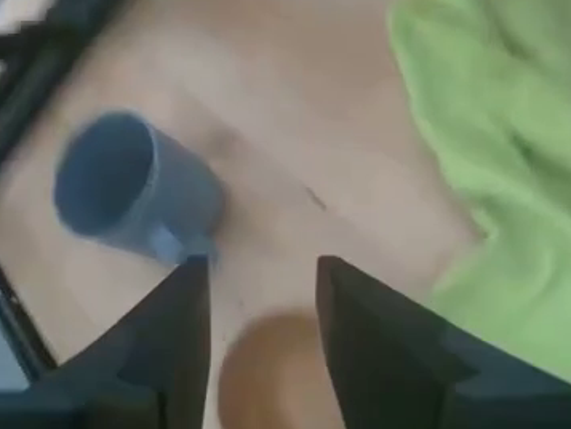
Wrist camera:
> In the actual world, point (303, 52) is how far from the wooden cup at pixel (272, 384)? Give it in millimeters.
239 millimeters
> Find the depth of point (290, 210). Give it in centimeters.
36.1 centimeters
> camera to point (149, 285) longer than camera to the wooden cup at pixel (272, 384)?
yep
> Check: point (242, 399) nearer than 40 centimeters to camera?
yep
